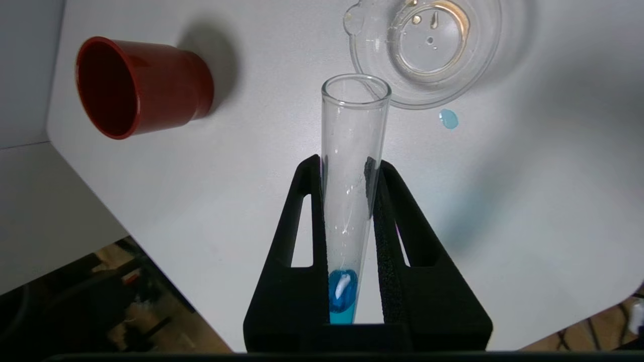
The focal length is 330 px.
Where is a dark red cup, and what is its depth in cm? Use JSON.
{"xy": [144, 82], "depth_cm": 25.2}
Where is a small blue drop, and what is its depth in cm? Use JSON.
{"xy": [448, 117], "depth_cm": 24.0}
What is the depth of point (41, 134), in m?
0.506
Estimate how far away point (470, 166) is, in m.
0.242
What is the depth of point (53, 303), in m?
1.051
